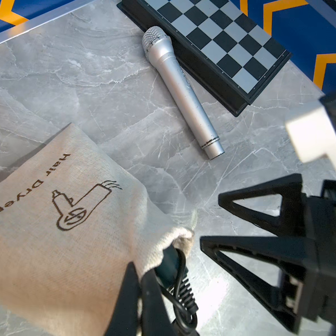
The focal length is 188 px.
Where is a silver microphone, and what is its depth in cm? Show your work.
Position in the image: (180, 93)
Edge pixels: (148, 28), (212, 158)
Span in pixels = sqrt((212 - 148)^2 + (158 - 28)^2) = 145 px
True span: about 23.0 cm
Depth = focal length * true span / span in pixels = 188 * 23.0 / 145 = 29.8 cm
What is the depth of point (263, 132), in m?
0.346
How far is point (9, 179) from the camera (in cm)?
23.5
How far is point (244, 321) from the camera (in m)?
0.258
